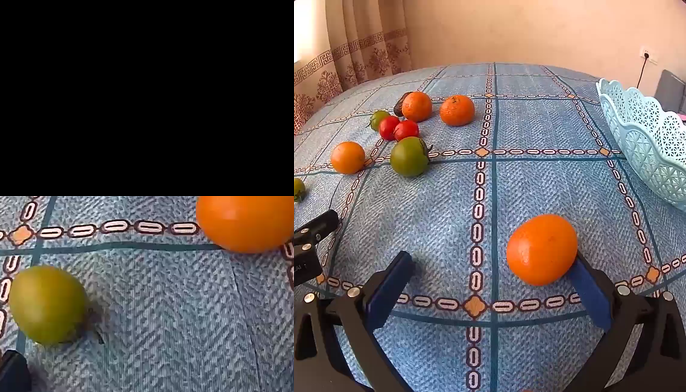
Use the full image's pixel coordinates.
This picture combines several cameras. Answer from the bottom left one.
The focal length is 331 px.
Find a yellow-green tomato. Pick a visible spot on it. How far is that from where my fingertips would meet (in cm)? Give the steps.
Where the fingertips would meet: pixel (156, 348), depth ≈ 13.1 cm
Yellow-green tomato: pixel (48, 304), depth ≈ 10.4 cm
Ahead = object depth - fingertip depth = 10.4 - 13.1 = -2.7 cm
Right of the fingertips ≈ -3.6 cm
Down from the fingertips ≈ -2.1 cm
Straight-line distance = √(ahead² + right² + down²) = √((-2.7)² + (-3.6)² + (-2.1)²) = 5.0 cm
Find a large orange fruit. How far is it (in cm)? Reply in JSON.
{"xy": [247, 210], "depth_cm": 12.4}
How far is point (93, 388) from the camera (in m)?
0.108
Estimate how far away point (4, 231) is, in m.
0.155
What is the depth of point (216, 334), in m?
0.120
